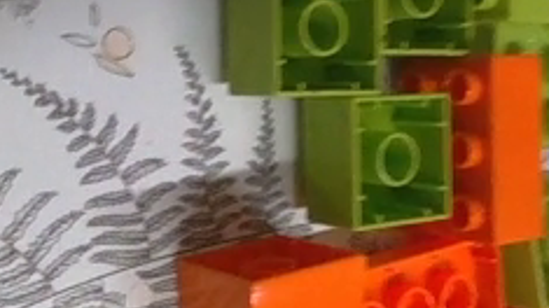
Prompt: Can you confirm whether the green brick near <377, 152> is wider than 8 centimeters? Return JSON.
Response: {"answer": false}

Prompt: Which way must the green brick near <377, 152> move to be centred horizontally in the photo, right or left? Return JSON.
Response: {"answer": "left"}

